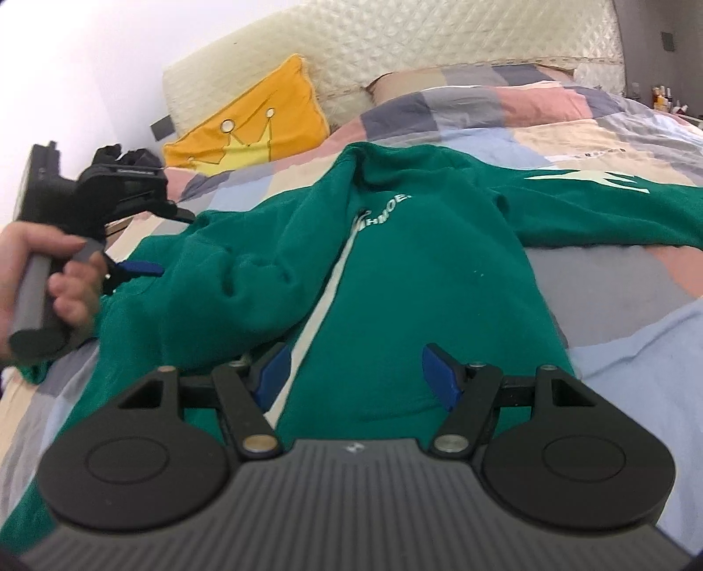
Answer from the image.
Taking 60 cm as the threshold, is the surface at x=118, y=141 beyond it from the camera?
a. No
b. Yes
b. Yes
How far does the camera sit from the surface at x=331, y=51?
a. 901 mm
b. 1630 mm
a. 901 mm
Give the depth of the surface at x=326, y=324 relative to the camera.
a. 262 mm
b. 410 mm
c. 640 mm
a. 262 mm
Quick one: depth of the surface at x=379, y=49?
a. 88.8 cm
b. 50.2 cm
a. 88.8 cm
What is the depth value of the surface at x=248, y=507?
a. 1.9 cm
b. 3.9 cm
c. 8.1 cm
b. 3.9 cm
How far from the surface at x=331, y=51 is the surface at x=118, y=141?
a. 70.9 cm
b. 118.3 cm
b. 118.3 cm
